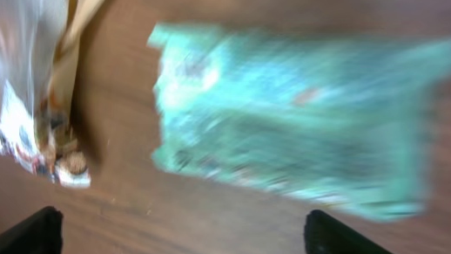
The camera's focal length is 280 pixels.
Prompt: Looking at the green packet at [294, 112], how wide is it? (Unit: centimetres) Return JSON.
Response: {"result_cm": 8.6}

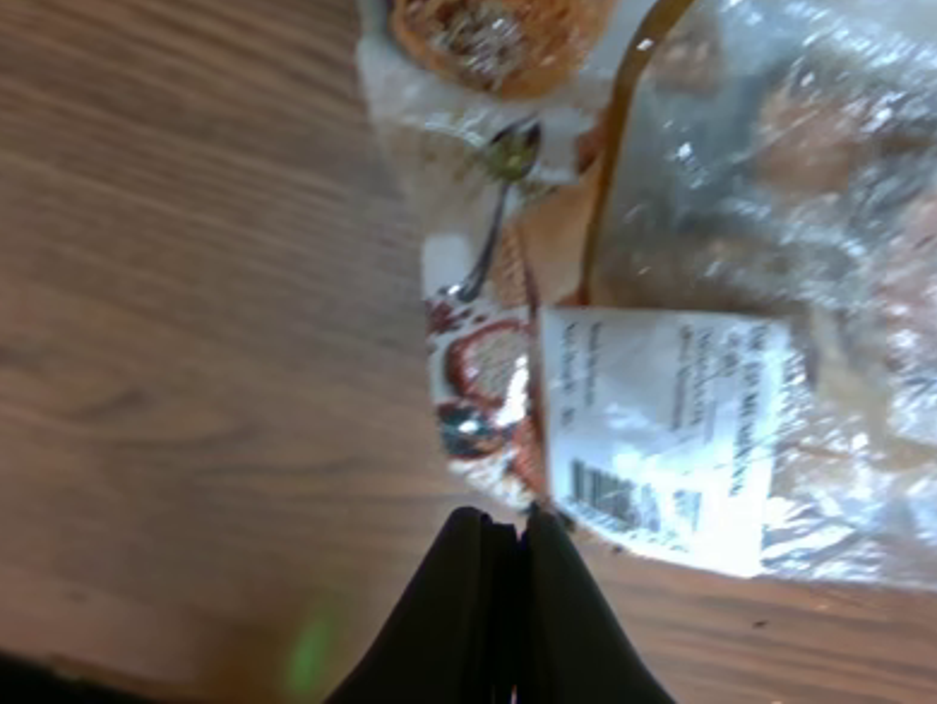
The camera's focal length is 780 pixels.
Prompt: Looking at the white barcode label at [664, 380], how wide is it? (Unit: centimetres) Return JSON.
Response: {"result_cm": 3.4}

